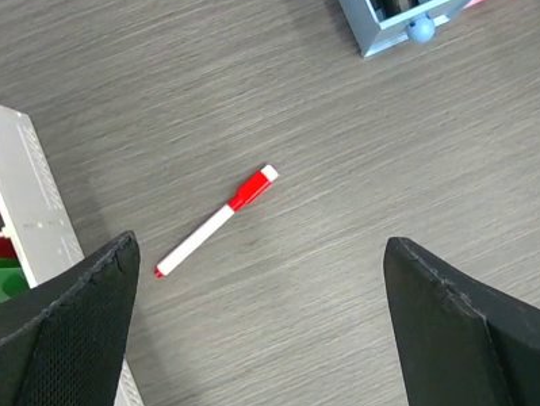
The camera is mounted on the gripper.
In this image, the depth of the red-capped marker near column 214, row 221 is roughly 37.8 cm.
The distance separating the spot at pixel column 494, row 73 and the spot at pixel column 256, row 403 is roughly 30.1 cm.
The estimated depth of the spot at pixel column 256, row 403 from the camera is 38.9 cm.
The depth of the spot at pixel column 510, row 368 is 7.4 cm.
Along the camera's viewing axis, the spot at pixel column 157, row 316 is 38.6 cm out.
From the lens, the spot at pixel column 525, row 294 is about 39.5 cm away.
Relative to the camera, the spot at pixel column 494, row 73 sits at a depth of 39.3 cm.
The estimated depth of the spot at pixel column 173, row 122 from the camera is 38.5 cm.
